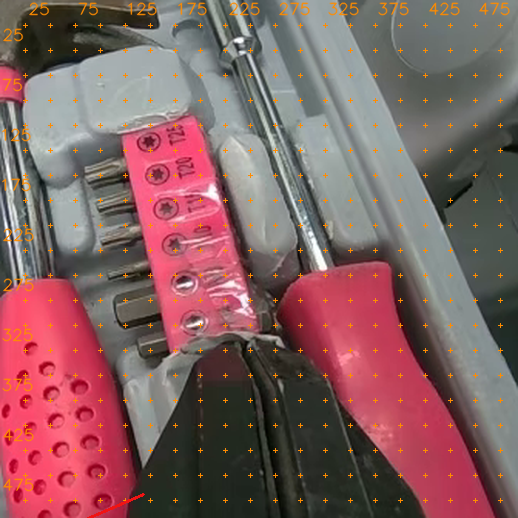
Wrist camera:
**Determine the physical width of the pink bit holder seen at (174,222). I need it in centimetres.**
1.5

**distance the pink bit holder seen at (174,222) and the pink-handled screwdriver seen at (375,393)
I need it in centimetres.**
4.2

